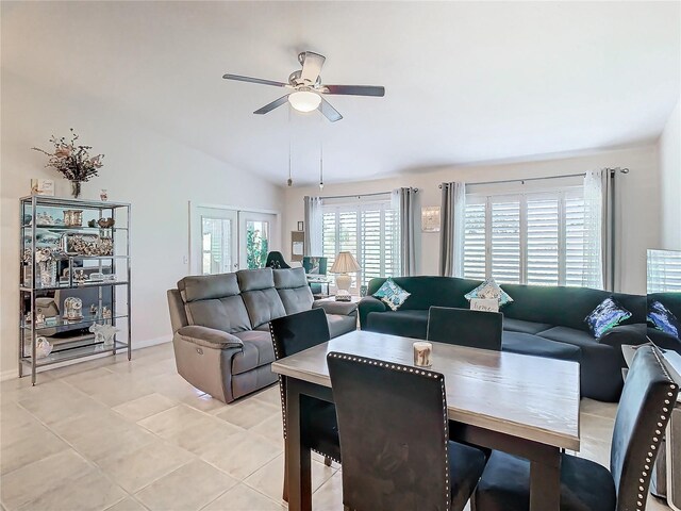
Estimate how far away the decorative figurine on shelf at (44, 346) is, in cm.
381.8
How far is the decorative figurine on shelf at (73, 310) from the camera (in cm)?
414.5
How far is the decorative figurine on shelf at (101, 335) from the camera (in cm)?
432.0
